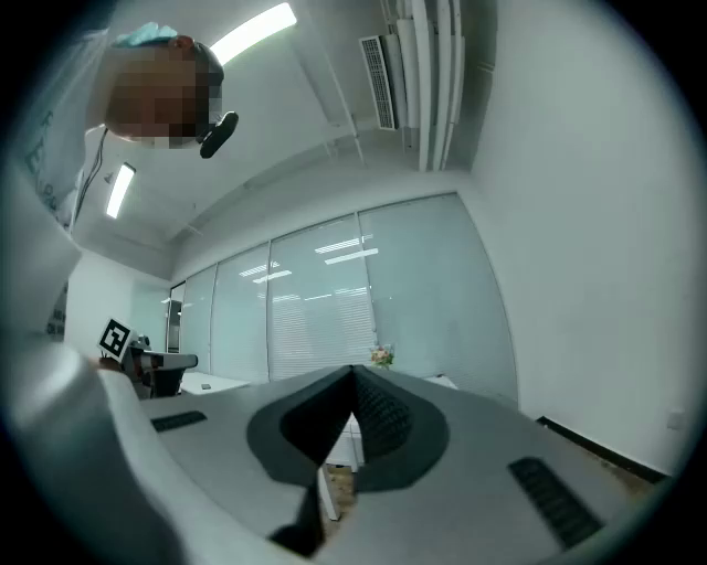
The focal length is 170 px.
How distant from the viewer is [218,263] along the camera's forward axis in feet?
7.01

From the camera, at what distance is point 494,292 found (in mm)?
1123

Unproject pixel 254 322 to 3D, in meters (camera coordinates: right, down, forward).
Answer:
(-1.078, 0.450, 1.631)

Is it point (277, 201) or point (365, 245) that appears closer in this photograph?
point (365, 245)

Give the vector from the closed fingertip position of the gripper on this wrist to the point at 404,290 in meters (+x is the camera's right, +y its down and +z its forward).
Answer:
(0.431, 0.023, 1.231)

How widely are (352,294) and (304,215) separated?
45.60 inches

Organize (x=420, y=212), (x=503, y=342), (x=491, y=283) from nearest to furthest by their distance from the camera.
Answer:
(x=503, y=342)
(x=491, y=283)
(x=420, y=212)

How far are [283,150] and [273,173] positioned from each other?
62.4 cm

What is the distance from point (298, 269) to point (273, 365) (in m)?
1.00

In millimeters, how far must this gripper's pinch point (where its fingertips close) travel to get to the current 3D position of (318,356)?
1423

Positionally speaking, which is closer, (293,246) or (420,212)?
(420,212)

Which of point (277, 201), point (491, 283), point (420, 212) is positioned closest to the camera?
point (491, 283)

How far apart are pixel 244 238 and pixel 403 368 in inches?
97.91

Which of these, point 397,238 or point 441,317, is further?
point 397,238

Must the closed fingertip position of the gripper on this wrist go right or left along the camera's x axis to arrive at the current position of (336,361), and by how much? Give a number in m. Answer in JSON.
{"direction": "left", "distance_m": 0.137}

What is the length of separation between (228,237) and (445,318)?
10.068ft

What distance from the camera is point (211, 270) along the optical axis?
2143 millimetres

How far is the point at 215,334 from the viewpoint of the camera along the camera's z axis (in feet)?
5.75

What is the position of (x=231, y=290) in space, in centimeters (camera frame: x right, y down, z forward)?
(-158.5, 11.9, 187.5)

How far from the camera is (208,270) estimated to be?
85.57 inches

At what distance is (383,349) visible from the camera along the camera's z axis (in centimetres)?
101.4

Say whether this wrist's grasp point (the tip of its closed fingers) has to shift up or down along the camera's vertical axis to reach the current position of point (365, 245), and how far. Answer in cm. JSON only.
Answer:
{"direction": "up", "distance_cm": 39.8}

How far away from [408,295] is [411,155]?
72.17 inches

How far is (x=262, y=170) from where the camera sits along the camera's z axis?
1947 mm

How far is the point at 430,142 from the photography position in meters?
1.39

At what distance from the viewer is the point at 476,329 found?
3.583ft

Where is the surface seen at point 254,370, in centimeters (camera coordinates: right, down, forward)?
(-103.3, 92.8, 146.8)
